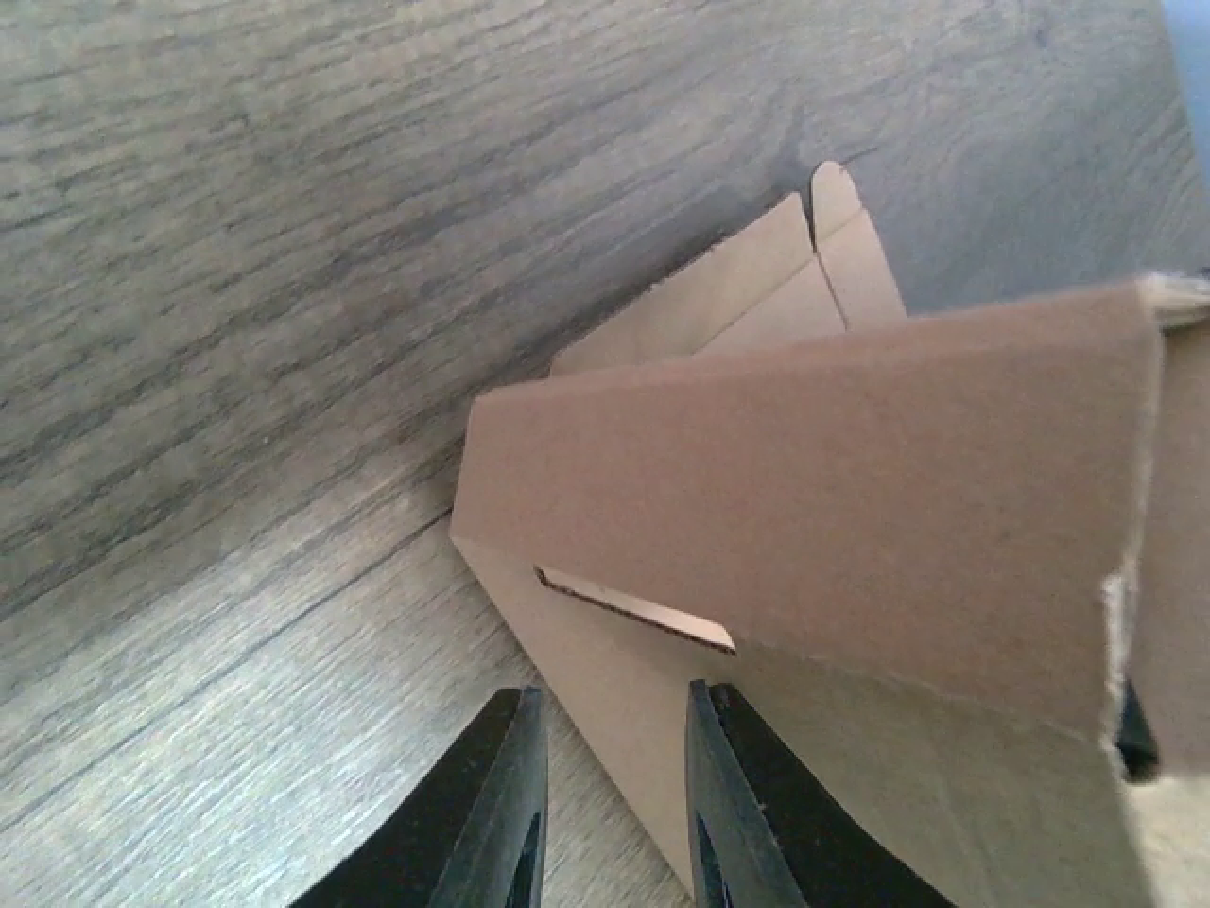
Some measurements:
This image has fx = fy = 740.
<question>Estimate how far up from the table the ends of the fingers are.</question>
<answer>about 0.090m</answer>
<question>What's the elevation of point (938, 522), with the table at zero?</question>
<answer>about 0.129m</answer>
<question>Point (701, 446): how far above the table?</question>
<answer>about 0.097m</answer>
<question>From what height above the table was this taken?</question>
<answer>about 0.169m</answer>
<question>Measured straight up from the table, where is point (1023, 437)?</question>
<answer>about 0.137m</answer>
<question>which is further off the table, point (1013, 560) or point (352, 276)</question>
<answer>point (1013, 560)</answer>
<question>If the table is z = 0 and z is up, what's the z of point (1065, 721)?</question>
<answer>about 0.140m</answer>
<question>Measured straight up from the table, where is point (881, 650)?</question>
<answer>about 0.124m</answer>
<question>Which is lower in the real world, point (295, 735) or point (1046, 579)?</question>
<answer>point (295, 735)</answer>
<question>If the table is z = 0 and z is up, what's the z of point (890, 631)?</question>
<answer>about 0.125m</answer>
